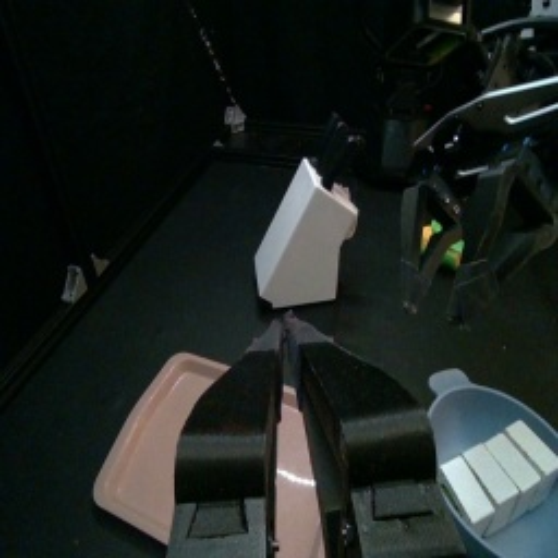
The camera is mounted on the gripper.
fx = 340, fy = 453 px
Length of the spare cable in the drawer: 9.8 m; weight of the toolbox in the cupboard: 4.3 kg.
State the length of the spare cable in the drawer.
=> The spare cable in the drawer is 9.8 m long.
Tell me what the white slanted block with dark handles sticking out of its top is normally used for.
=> It looks like a knife block, which is normally used for storing kitchen knives.
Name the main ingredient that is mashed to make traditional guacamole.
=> Avocado
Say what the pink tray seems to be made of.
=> It seems to be made of smooth, shiny plastic.
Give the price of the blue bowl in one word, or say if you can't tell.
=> Unknown
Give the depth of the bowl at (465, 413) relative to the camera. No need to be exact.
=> roughly 14 inches
